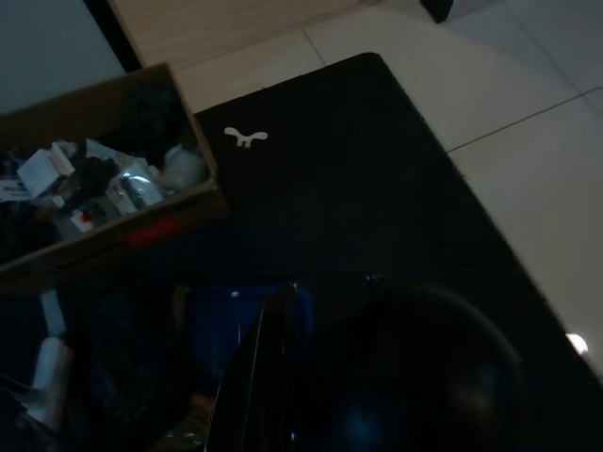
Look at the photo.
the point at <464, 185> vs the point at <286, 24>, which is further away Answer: the point at <286, 24>
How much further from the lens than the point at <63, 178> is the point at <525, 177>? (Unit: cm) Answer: approx. 22.9 centimetres
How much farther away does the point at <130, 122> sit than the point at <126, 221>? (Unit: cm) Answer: approx. 17.6 centimetres
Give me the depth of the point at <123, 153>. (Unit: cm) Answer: approx. 83.2 centimetres
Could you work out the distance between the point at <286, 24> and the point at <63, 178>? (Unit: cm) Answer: approx. 79.1 centimetres
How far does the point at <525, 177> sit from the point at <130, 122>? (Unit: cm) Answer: approx. 99.9 centimetres
